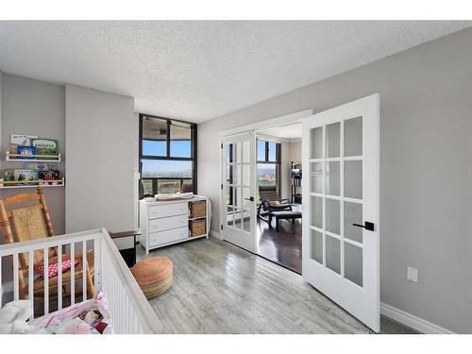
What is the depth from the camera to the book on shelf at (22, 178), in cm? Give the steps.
Edge pixels: (1, 177), (38, 177)
Physical span across the view ~ 40.5 cm
Span in the image = 38 - 1 = 37 px
Focal length ~ 200 px
Depth = focal length * physical span / span in the image = 200 * 40.5 / 37 = 218.9 cm
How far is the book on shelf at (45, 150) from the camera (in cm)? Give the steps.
Edge pixels: (30, 145), (59, 145)
Physical span across the view ~ 33.6 cm
Span in the image = 59 - 30 = 29 px
Depth = focal length * physical span / span in the image = 200 * 33.6 / 29 = 231.7 cm
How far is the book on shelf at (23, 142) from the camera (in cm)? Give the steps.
Edge pixels: (9, 137), (37, 137)
Physical span across the view ~ 31.4 cm
Span in the image = 37 - 9 = 28 px
Depth = focal length * physical span / span in the image = 200 * 31.4 / 28 = 224.3 cm
